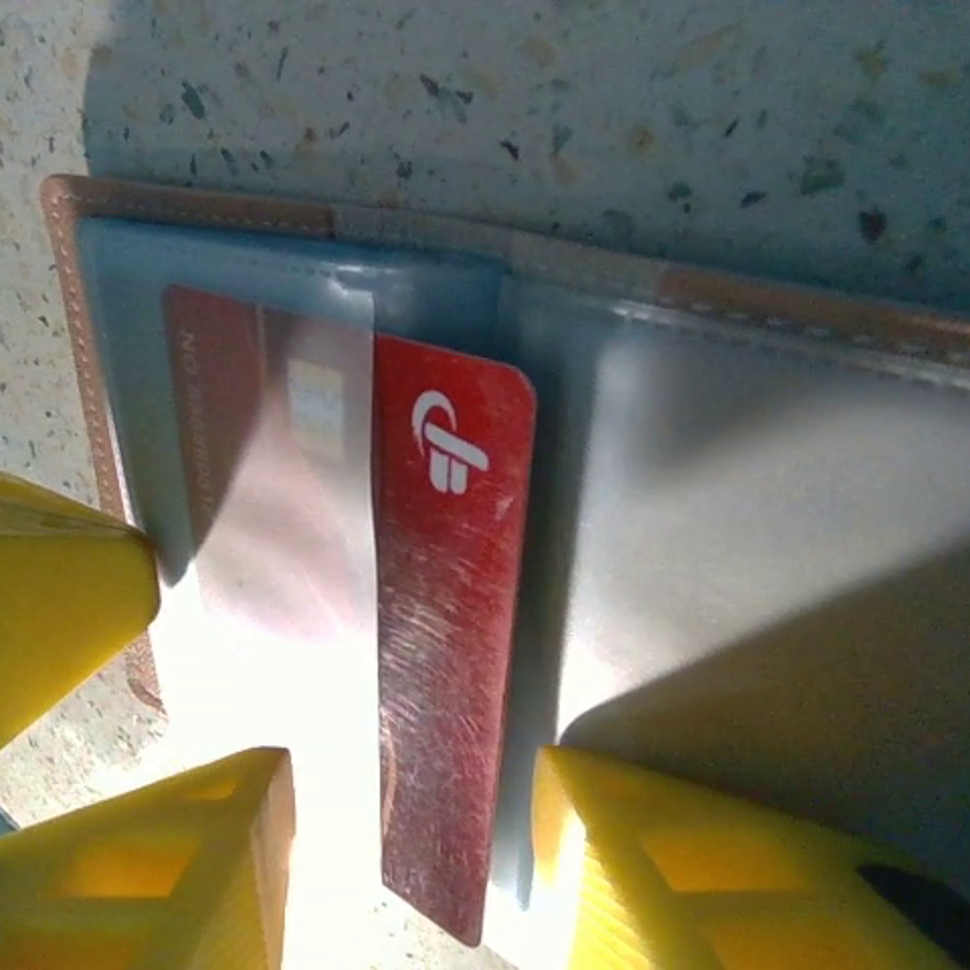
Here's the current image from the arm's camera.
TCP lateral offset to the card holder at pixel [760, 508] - Right: 3.1 centimeters.
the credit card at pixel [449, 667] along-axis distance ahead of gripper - 0.7 centimeters.
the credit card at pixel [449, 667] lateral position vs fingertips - Right: 0.4 centimeters.
